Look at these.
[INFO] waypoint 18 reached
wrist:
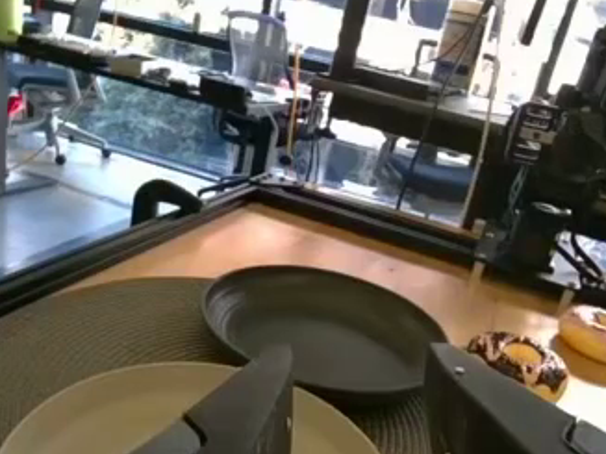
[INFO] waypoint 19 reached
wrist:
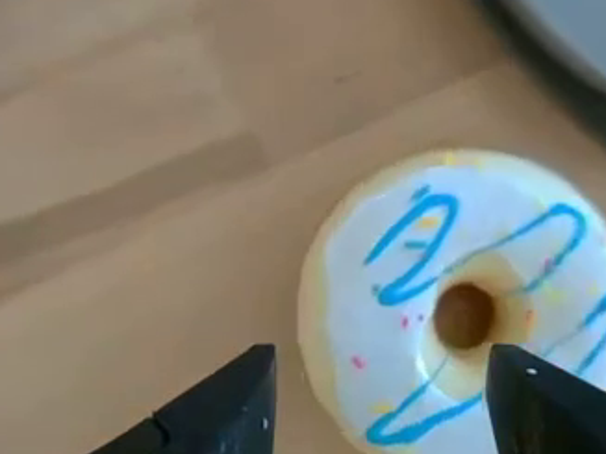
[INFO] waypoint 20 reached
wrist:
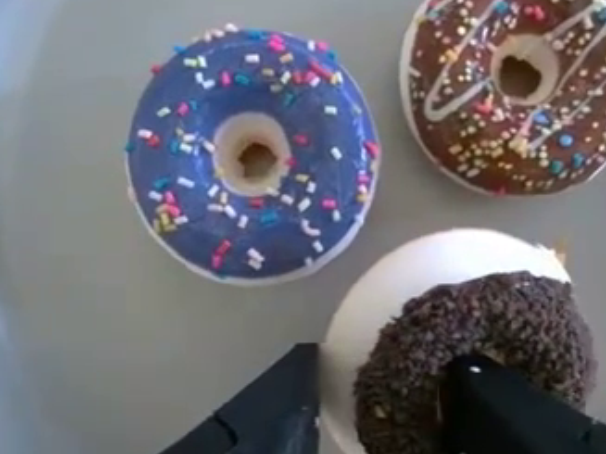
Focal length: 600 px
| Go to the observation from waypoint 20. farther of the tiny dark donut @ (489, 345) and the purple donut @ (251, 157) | The purple donut. |
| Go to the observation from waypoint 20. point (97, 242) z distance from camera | 13 centimeters. |
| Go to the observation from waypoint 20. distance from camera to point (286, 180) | 12 centimeters. |
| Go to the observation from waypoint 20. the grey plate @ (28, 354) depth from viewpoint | 12 centimeters. |
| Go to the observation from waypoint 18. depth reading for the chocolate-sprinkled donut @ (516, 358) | 48 centimeters. |
